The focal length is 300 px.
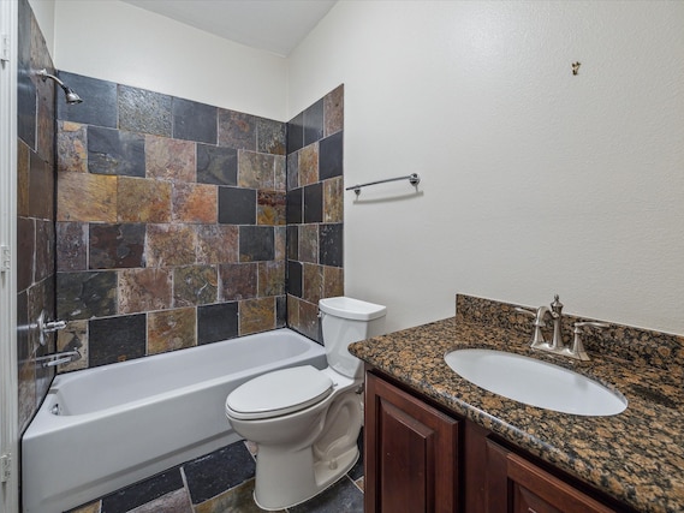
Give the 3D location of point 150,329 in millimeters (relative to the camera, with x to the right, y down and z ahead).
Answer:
(-1304, 503, 2104)

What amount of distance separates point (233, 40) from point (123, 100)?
957mm

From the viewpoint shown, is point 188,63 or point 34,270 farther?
point 188,63

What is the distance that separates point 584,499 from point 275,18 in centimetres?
276

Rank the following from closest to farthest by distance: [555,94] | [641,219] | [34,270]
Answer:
[641,219], [555,94], [34,270]

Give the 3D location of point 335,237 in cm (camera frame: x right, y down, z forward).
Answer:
(-4, -13, 206)

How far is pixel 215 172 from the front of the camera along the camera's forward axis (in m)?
2.31

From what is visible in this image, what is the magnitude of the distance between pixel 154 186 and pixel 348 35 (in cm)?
161

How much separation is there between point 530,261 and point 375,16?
156 cm

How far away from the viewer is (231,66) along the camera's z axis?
2.39 metres

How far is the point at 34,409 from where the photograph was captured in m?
1.44

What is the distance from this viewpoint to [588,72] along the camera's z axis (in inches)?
35.7

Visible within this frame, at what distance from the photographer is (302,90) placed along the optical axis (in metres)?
2.43

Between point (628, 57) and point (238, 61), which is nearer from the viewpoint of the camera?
point (628, 57)

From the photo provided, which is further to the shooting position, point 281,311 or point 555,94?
point 281,311

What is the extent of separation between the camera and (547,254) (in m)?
1.02

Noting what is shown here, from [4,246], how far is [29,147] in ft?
1.79

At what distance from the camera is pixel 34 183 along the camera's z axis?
4.66 feet

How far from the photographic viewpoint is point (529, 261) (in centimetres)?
107

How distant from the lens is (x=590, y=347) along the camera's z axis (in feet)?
2.97

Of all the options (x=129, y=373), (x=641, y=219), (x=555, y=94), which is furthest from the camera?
(x=129, y=373)

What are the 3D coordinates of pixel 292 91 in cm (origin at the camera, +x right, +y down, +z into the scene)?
(-41, -139, 257)

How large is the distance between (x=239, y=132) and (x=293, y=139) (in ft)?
1.39
